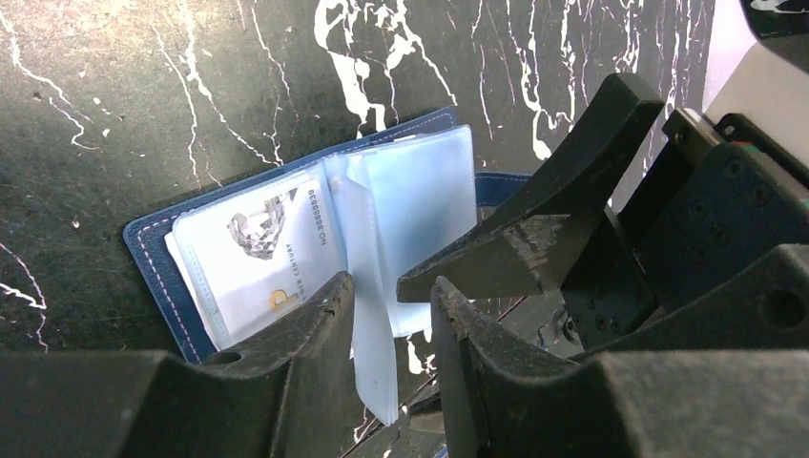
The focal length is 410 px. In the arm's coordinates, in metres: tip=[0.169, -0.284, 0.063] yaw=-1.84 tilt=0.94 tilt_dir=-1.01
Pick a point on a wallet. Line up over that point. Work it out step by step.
Wallet: at (355, 210)
Spot straight below the gripper: (330, 258)
Error right in the image ≈ 0.009 m
Error up in the image ≈ 0.021 m
Image right, in the arm's axes = (cos(yaw), sin(yaw)) = (cos(-1.84), sin(-1.84)) = (-0.266, -0.964)
Image up, in the arm's axes = (-sin(yaw), cos(yaw)) = (0.964, -0.266)
Move = error right × image right + error up × image up = 0.009 × (-0.266, -0.964) + 0.021 × (0.964, -0.266) = (0.018, -0.014) m
Goal = tip + move = (0.169, -0.284) + (0.018, -0.014) = (0.187, -0.298) m
Length of the move = √(0.018² + (-0.014)²) = 0.023 m
Already lined up (within 0.02 m)? 0.023 ≥ 0.02, so no
